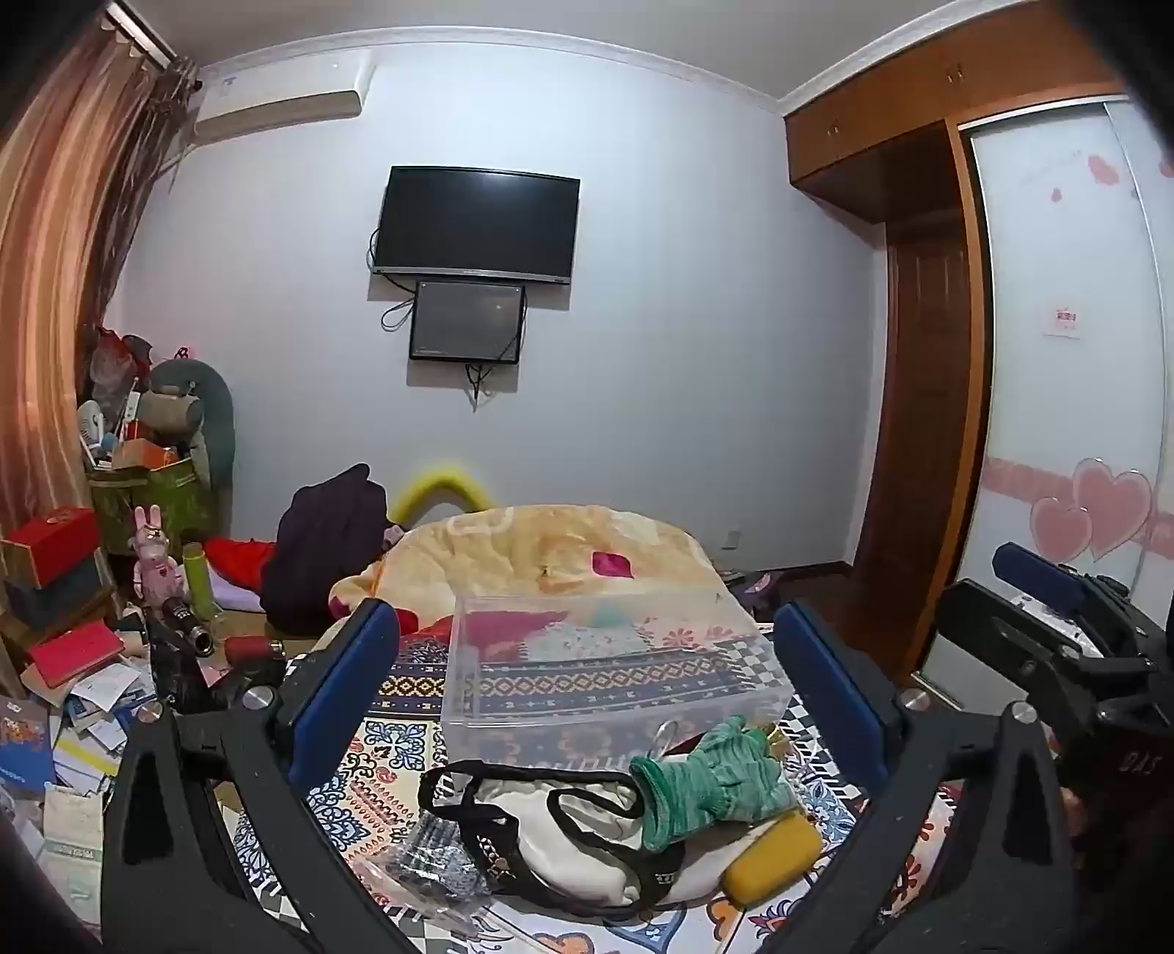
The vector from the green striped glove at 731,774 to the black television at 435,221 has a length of 171 centimeters.
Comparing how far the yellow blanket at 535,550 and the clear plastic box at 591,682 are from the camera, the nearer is the clear plastic box.
